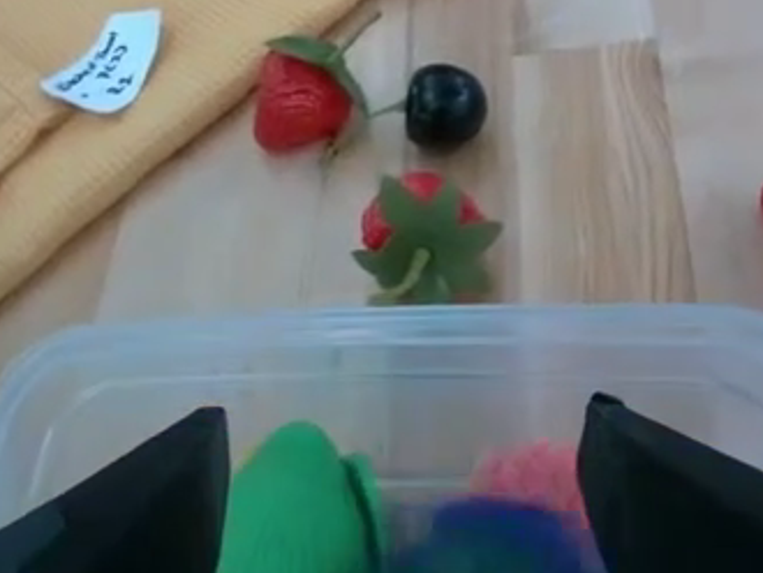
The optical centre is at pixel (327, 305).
[request] What is the position of the dark cherry in cm, measured from the camera along the axes x right, y down, z forward?
[reply] (3.3, -5.9, 21.9)
